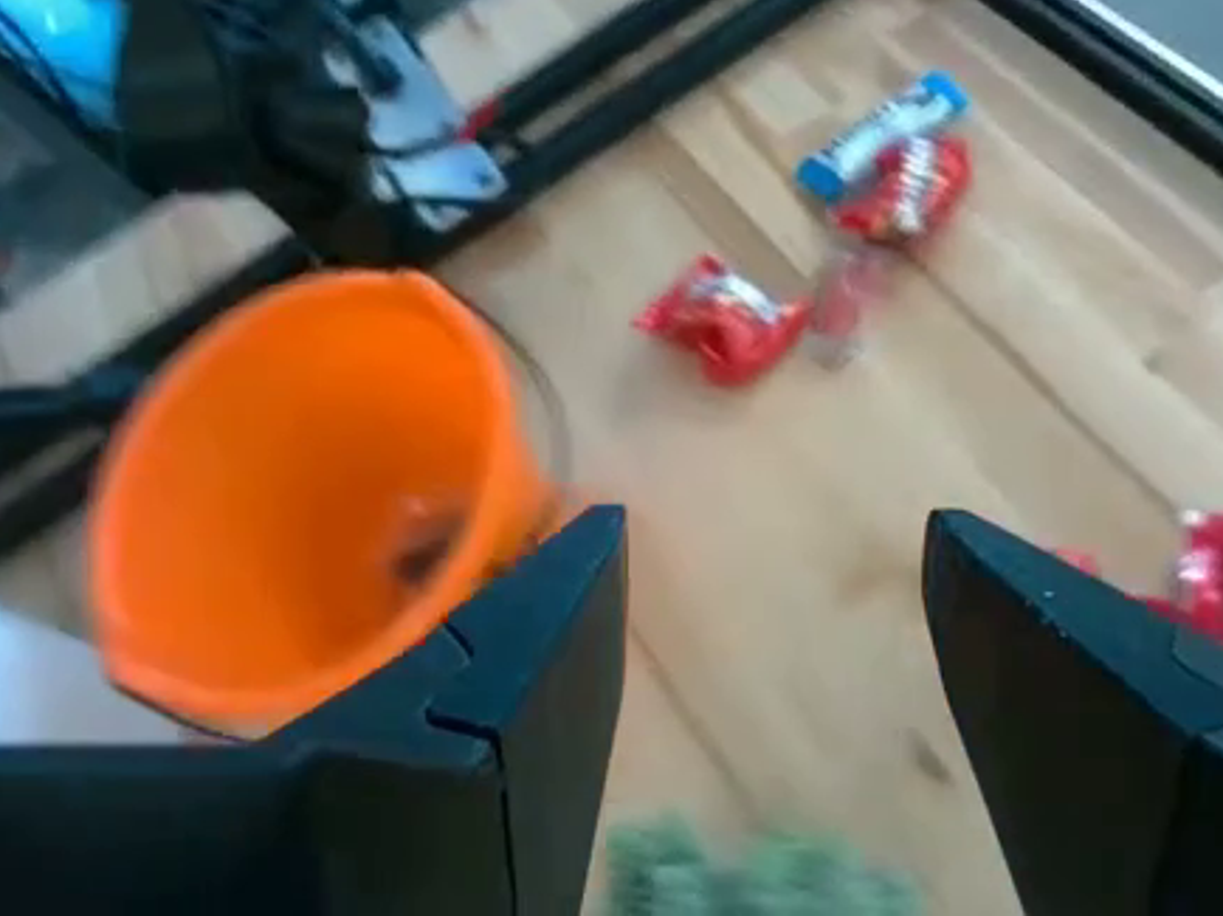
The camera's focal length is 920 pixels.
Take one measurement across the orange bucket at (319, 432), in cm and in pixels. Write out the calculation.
Physical size ≈ 16.5 cm
Opposite edges: (94, 623), (503, 363)
Size in pixels = √((503 − 94)² + (623 − 363)²) = 485 px
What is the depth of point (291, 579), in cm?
39.8
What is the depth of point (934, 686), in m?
0.37
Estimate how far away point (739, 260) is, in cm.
48.0
